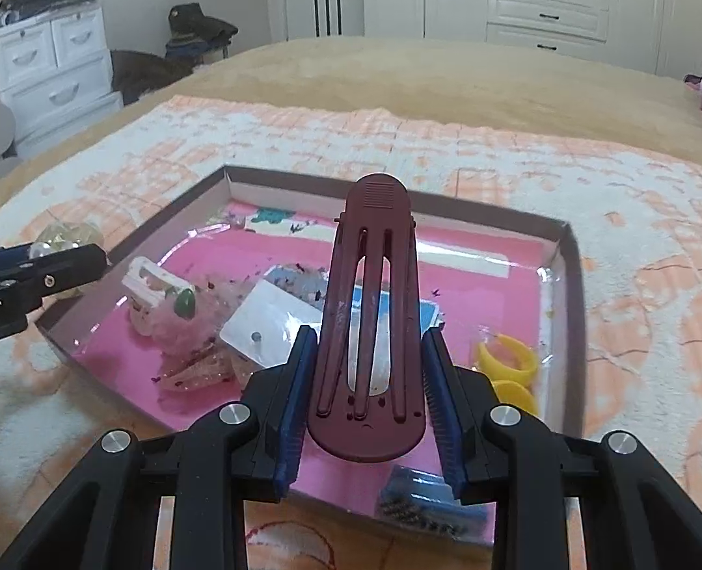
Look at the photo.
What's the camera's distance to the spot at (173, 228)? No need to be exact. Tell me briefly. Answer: About 12in from the camera.
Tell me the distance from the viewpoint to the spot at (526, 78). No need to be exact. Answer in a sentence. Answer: I'd say 31in.
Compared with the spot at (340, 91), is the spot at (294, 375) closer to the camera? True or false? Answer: True
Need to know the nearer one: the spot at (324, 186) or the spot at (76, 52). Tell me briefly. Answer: Going with the spot at (324, 186).
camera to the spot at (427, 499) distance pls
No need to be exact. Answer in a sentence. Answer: It's roughly 5in from the lens.
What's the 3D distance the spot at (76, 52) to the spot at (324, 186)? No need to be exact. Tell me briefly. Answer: About 59in apart.
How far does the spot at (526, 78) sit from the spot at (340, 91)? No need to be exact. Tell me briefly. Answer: Estimated: 19in.
